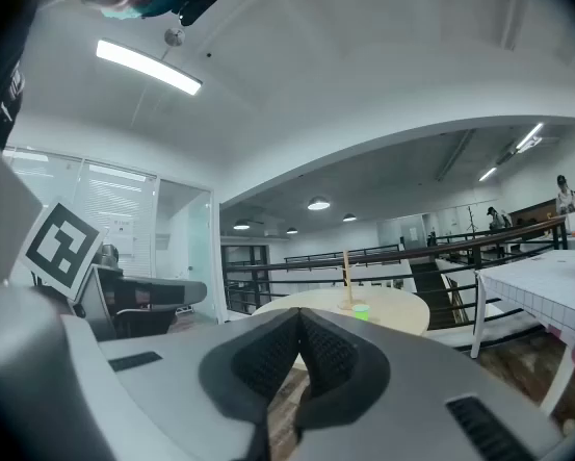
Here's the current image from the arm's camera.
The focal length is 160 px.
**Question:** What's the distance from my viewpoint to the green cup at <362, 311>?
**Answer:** 55cm.

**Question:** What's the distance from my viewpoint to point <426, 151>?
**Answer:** 293cm.

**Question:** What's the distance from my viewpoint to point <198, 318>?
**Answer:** 247cm.

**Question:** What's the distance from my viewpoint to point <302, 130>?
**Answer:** 172cm.

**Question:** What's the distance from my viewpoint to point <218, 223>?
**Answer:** 243cm.

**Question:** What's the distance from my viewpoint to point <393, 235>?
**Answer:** 547cm.

